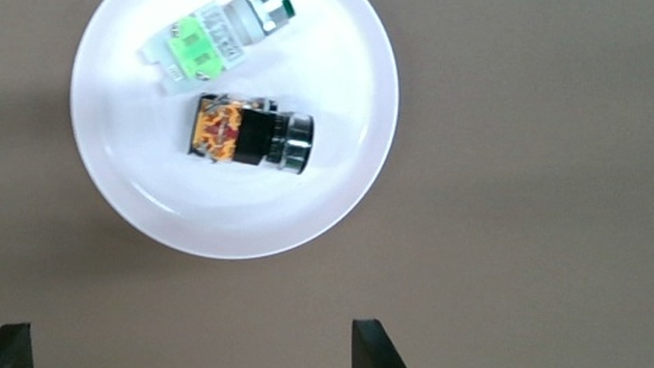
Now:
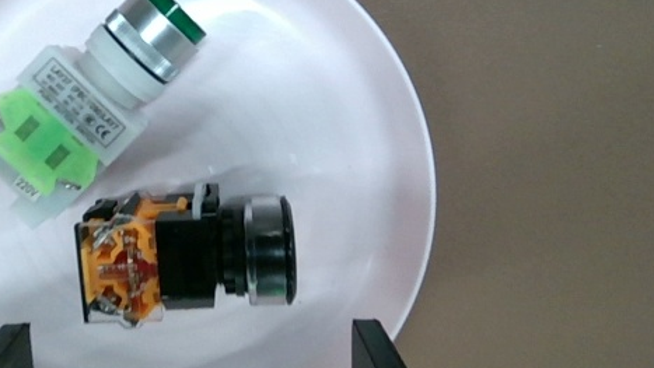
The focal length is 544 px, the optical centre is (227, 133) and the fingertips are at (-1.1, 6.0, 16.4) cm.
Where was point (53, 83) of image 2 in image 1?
[212, 19]
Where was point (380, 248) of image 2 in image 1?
[353, 162]
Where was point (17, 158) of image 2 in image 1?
[179, 54]
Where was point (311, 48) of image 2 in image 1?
[347, 39]
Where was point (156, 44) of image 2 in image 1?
[270, 13]
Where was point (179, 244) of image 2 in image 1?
[252, 124]
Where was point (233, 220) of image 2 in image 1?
[282, 121]
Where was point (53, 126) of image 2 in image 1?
[205, 42]
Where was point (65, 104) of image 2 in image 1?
[215, 32]
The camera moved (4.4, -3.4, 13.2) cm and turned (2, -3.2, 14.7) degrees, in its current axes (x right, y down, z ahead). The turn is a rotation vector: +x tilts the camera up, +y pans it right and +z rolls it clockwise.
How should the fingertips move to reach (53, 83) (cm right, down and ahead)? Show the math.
In image 1: (212, 19)
Lens distortion: small
Without the rotation = (212, 19) rotated by (-2, 3.2, -14.7) degrees = (216, 42)
Parallax in x = 216 - 53 = 163 px
Pixels from centre = 216 - 227 = -11 px
Depth = (focal length * move right - pixels from centre * move ahead) / parallax = (544 * 4.4 - (-11) * 13.2) / 163 = (2393.6 - (-145.2)) / 163 = 2538.8 / 163 = 15.6 cm
Right of the camera = (x - centre x) * depth / focal length = (53 - 227) * 15.6 / 544 = -5.0 cm
Down from the camera = (y - centre y) * depth / focal length = (83 - 133) * 15.6 / 544 = -1.4 cm
From the fingertips = (right, down, depth) - fingertips = (-5.0, -1.4, 15.6) - (-1.1, 6.0, 16.4) = (-3.9, -7.4, -0.8) cm
Would the fingertips close on that exact spot? no
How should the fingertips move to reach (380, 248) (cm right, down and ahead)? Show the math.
In image 1: (353, 162)
Lens distortion: small
Without the rotation = (353, 162) rotated by (-2, 3.2, -14.7) degrees = (391, 144)
Parallax in y = 144 - 248 = -104 px
Pixels from centre = 144 - 133 = 11 px
Depth = (focal length * move down - pixels from centre * move ahead) / parallax = (544 * (-3.4) - 11 * 13.2) / (-104) = (-1849.6 - 145.2) / (-104) = -1994.8 / (-104) = 19.2 cm
Right of the camera = (x - centre x) * depth / focal length = (380 - 227) * 19.2 / 544 = 5.4 cm
Down from the camera = (y - centre y) * depth / focal length = (248 - 133) * 19.2 / 544 = 4.1 cm
From the fingertips = (right, down, depth) - fingertips = (5.4, 4.1, 19.2) - (-1.1, 6.0, 16.4) = (6.5, -1.9, 2.8) cm
Would the fingertips close on that exact spot? no
